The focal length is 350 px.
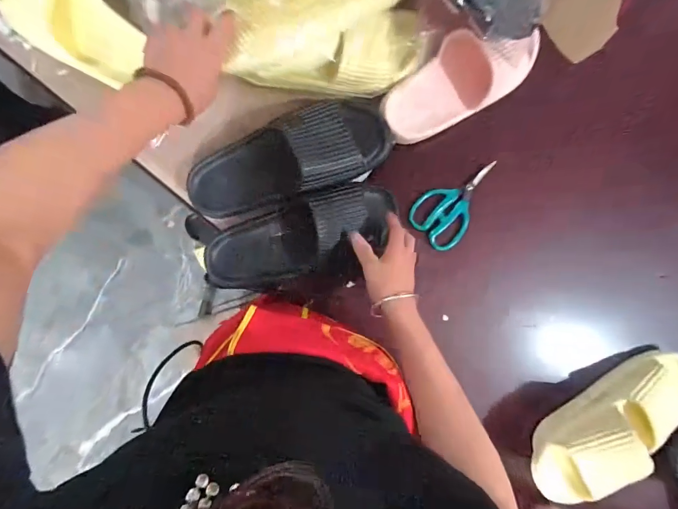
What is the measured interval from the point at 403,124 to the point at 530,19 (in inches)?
7.41

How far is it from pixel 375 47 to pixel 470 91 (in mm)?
145

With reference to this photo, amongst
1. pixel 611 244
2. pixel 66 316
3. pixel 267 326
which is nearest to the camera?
pixel 267 326

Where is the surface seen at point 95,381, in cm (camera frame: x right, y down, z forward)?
(-78.1, 40.6, 112.7)

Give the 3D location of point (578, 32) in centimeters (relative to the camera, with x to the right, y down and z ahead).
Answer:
(38.3, -35.5, 56.2)

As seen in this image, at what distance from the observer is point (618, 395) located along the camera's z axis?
0.49 m

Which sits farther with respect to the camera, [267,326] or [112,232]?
[112,232]

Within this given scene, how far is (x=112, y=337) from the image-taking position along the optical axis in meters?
1.16

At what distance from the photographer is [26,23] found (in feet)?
1.50

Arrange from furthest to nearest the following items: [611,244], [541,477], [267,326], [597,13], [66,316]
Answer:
[66,316] → [611,244] → [597,13] → [541,477] → [267,326]

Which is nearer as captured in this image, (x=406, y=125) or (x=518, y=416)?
(x=406, y=125)

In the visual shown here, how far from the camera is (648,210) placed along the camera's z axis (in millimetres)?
839

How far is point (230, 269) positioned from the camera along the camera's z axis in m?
0.48

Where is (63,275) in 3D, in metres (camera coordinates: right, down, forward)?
(-0.906, 0.068, 1.155)

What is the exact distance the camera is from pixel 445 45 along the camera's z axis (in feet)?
1.55

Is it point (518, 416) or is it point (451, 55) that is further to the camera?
point (518, 416)

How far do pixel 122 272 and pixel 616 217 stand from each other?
4.816 feet

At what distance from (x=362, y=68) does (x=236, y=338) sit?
367 mm

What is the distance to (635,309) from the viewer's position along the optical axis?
86.8cm

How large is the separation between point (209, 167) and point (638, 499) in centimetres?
86.9

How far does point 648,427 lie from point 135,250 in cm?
132.8

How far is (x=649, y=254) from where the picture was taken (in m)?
0.83

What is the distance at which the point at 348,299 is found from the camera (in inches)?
20.57
